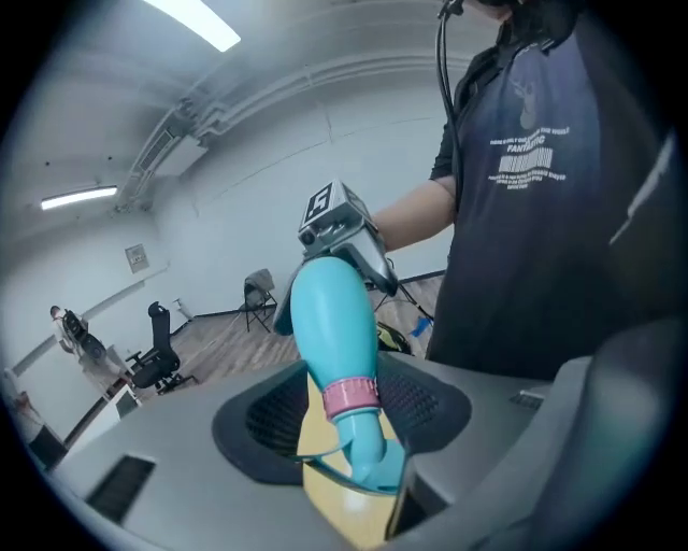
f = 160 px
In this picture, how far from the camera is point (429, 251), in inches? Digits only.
101.8

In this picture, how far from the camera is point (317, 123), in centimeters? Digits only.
198.8

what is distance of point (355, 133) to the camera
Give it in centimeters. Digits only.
202.3

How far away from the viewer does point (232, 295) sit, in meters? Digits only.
3.378

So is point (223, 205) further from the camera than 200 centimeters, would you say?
yes

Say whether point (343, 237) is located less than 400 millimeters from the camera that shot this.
yes

